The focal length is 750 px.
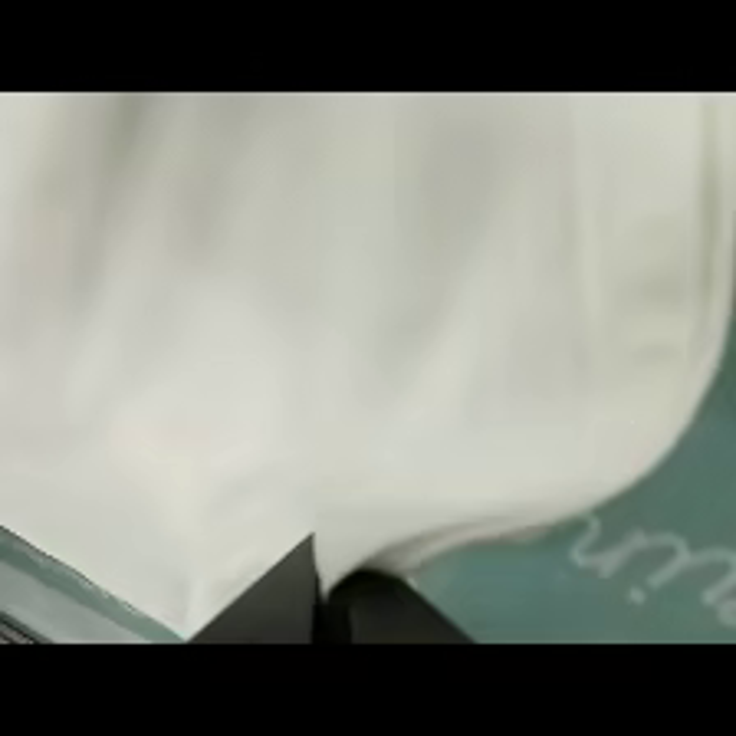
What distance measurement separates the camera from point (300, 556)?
175 millimetres

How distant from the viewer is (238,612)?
14.3 centimetres

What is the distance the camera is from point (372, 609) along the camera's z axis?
14.6cm
